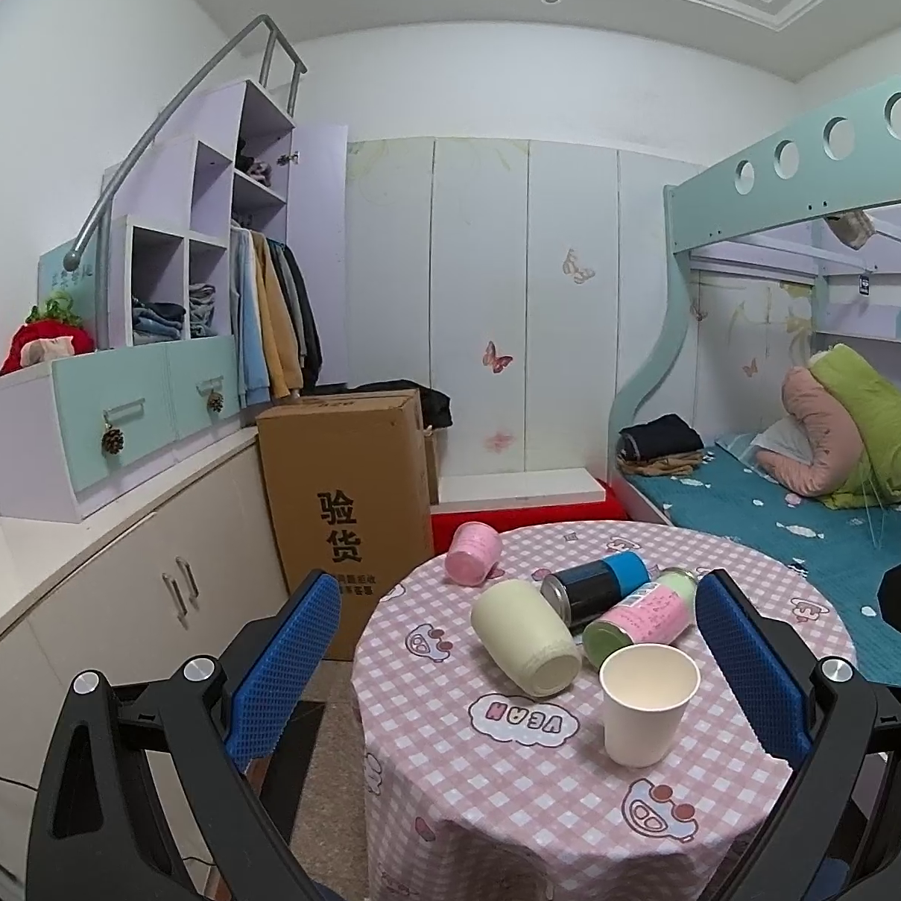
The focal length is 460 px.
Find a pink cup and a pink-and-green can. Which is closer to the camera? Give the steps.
Pink cup: at (473, 554), depth: about 56.0 cm
Pink-and-green can: at (641, 615), depth: about 39.3 cm
Depths: 39.3 < 56.0
Answer: pink-and-green can
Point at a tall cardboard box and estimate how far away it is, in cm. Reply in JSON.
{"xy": [346, 516], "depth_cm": 119.7}
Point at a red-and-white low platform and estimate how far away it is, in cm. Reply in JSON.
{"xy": [525, 498], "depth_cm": 168.8}
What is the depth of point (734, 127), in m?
1.72
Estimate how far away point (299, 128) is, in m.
1.40
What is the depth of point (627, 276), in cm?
183.8
